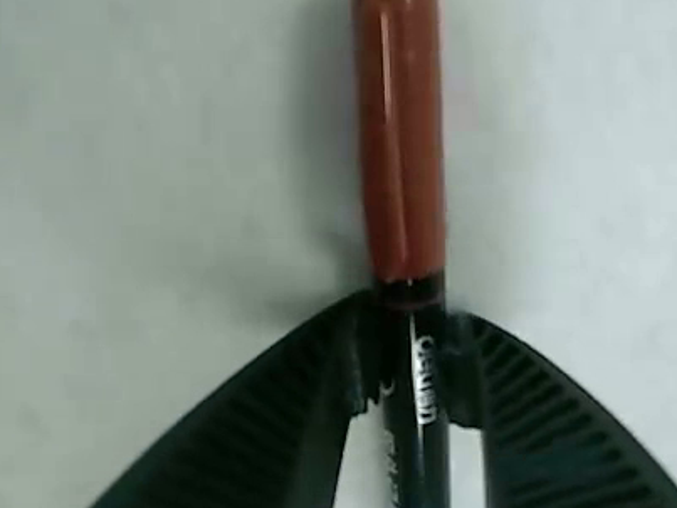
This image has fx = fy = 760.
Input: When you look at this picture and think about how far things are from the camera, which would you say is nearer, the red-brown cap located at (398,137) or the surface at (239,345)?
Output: The red-brown cap located at (398,137).
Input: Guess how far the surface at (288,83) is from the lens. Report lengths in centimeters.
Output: 12.6 cm.
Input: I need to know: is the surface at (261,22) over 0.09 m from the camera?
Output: Yep.
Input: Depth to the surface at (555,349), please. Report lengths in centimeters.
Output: 14.7 cm.
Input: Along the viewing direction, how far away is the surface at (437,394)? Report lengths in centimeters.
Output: 13.3 cm.
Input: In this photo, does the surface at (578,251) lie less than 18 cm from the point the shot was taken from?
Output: Yep.
